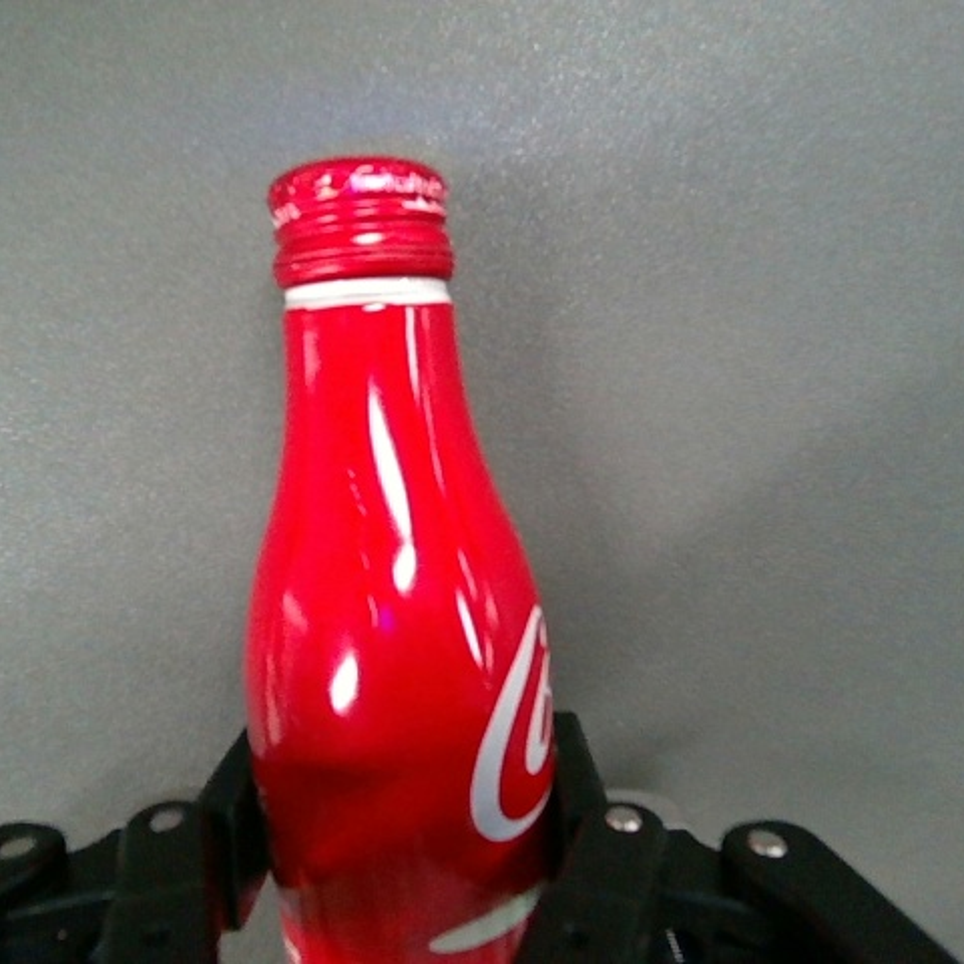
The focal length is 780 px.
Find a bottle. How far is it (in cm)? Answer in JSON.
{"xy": [398, 697], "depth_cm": 10.8}
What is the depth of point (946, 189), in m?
0.144
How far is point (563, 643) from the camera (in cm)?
15.4
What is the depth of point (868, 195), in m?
0.144
